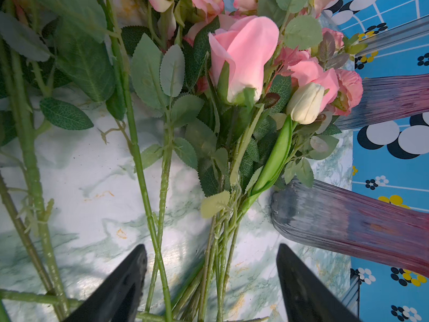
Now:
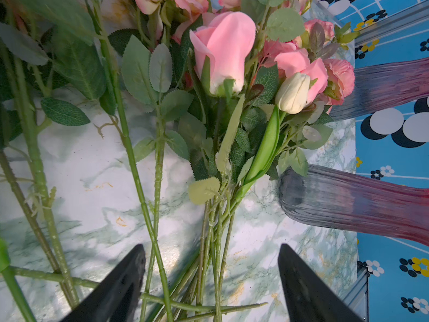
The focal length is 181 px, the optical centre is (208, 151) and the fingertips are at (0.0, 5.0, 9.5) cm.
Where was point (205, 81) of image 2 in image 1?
[222, 88]
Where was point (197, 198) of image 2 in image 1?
[208, 212]
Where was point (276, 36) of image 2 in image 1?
[294, 43]
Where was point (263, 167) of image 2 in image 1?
[271, 178]
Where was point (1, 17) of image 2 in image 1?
out of view
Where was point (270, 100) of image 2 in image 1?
[282, 109]
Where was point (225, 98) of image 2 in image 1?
[243, 106]
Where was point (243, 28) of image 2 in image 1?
[267, 35]
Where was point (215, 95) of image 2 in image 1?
[231, 103]
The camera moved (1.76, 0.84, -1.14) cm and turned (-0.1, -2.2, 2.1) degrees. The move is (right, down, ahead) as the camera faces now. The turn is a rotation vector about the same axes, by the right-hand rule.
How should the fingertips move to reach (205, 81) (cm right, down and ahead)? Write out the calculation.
Same point in image 1: (222, 88)
Lens distortion: small
With the camera's turn undone = (222, 88) rotated by (0.1, 2.2, -2.1) degrees = (227, 87)
Disparity in x = 227 - 205 = 22 px
Pixels from centre = 227 - 208 = 19 px
Depth = (focal length · move right - pixels from centre · move ahead) / disparity = (181 · 1.76 - 19 · (-1.14)) / 22 = (318.56 - (-21.66)) / 22 = 340.22 / 22 = 15.5 cm
Right of the camera ≈ -0.3 cm
Down from the camera ≈ -5.6 cm
Offset = (right, down, depth) - fingertips = (-0.3, -5.6, 15.5) - (0.0, 5.0, 9.5) = (-0.3, -10.6, 6.0) cm
Between the fingers? no
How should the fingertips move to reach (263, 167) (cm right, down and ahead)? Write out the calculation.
Same point in image 1: (271, 178)
Lens distortion: small
With the camera's turn undone = (271, 178) rotated by (0.1, 2.2, -2.1) degrees = (280, 176)
Disparity in x = 280 - 263 = 17 px
Pixels from centre = 280 - 208 = 72 px
Depth = (focal length · move right - pixels from centre · move ahead) / disparity = (181 · 1.76 - 72 · (-1.14)) / 17 = (318.56 - (-82.08)) / 17 = 400.64 / 17 = 23.6 cm
Right of the camera = (x - centre x) · depth / focal length = (263 - 208) · 23.6 / 181 = 7.2 cm
Down from the camera = (y - centre y) · depth / focal length = (167 - 151) · 23.6 / 181 = 2.1 cm
Offset = (right, down, depth) - fingertips = (7.2, 2.1, 23.6) - (0.0, 5.0, 9.5) = (7.2, -2.9, 14.1) cm
Between the fingers? no
